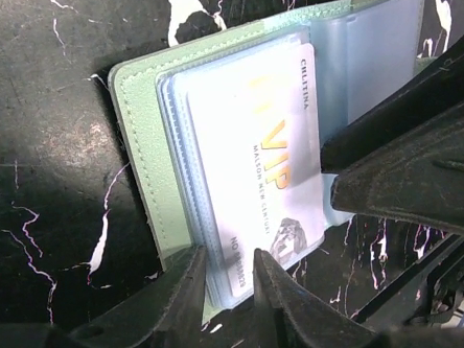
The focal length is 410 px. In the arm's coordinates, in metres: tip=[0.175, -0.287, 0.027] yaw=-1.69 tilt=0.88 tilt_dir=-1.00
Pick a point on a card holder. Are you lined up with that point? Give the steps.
Card holder: pixel (362, 36)
Going straight down, the gripper lands at: (225, 258)
Offset right in the image ≈ 0.065 m
Offset up in the image ≈ 0.077 m
Image right, in the arm's axes = (cos(yaw), sin(yaw)) = (cos(-1.69), sin(-1.69)) = (-0.119, -0.993)
Image up, in the arm's axes = (-sin(yaw), cos(yaw)) = (0.993, -0.119)
Move = offset right * image right + offset up * image up = 0.065 * (-0.119, -0.993) + 0.077 * (0.993, -0.119) = (0.069, -0.074) m
Target = tip + move = (0.175, -0.287) + (0.069, -0.074) = (0.244, -0.361) m
Length of the move = sqrt(0.069^2 + (-0.074)^2) = 0.101 m
Lined up (within 0.02 m)? 0.101 >= 0.02, so no
